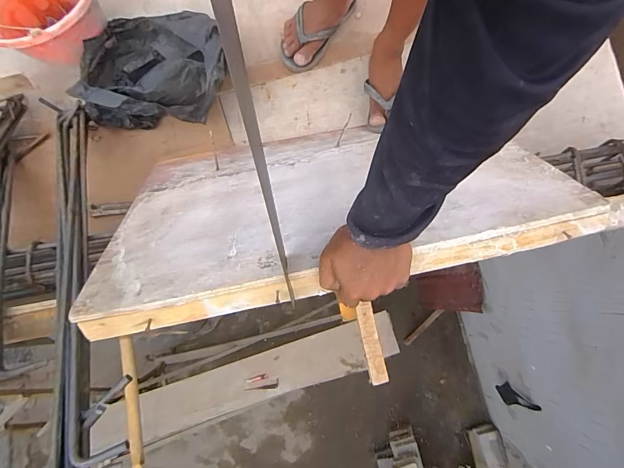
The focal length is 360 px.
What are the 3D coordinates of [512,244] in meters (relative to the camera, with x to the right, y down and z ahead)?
(0.266, 0.013, 0.457)

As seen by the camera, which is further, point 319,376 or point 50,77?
point 319,376

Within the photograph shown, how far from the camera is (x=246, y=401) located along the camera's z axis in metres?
2.354

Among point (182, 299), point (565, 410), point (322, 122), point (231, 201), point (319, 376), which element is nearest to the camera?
point (182, 299)

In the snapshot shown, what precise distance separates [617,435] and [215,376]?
2.202 meters

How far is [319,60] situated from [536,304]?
1.892 m

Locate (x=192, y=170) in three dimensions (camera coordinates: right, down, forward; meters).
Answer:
(-0.232, -0.125, 0.744)

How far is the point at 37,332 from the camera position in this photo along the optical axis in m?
0.571

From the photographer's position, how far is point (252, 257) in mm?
491

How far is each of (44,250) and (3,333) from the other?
0.172 m

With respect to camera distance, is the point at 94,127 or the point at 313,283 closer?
the point at 313,283

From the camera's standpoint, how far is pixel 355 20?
0.857m

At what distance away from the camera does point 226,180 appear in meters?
0.679

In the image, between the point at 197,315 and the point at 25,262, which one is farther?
the point at 25,262

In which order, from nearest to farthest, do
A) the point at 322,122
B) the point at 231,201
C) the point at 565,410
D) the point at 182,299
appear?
the point at 182,299 < the point at 231,201 < the point at 322,122 < the point at 565,410

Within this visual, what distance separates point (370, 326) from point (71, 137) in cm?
74.0

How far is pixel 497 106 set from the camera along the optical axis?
0.642 ft

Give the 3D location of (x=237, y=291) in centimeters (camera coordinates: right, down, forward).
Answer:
(-9.1, 7.1, 46.1)

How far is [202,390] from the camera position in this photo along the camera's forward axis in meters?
2.454

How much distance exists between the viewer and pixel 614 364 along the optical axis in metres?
1.422

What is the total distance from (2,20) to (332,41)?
701 millimetres

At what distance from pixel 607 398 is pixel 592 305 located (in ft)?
1.411

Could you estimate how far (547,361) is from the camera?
1.942 metres
